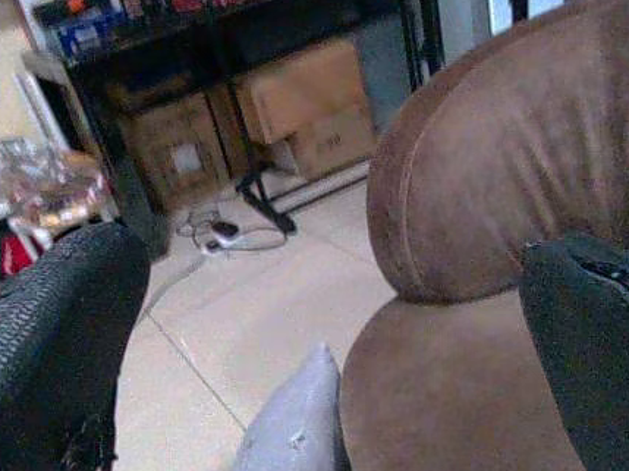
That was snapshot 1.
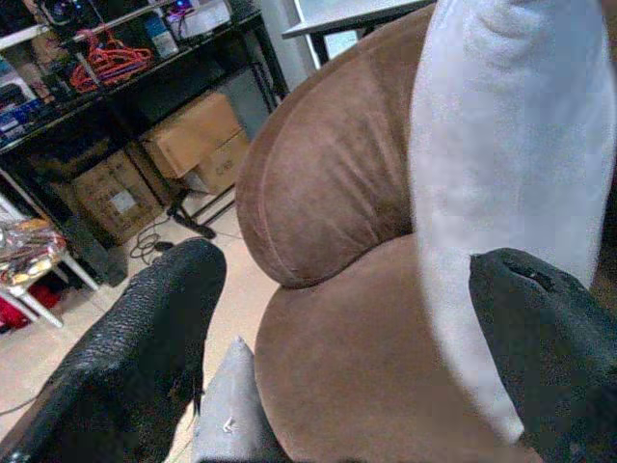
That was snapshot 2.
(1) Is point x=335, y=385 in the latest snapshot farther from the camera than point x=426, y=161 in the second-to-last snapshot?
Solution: no
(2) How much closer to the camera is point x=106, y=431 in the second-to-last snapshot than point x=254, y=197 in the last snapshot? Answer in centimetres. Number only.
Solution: 61.3
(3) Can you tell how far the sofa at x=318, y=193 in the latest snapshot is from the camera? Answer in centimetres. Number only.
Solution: 70.6
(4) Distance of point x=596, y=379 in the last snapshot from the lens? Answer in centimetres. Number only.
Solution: 6.3
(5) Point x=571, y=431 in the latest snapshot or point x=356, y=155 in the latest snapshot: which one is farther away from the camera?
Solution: point x=356, y=155 in the latest snapshot
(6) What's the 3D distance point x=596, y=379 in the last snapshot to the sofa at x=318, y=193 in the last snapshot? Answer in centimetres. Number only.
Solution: 65.1
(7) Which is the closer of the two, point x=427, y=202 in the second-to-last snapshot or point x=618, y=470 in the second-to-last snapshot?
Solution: point x=618, y=470 in the second-to-last snapshot
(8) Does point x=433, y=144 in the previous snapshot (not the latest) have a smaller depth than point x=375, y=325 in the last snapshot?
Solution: no
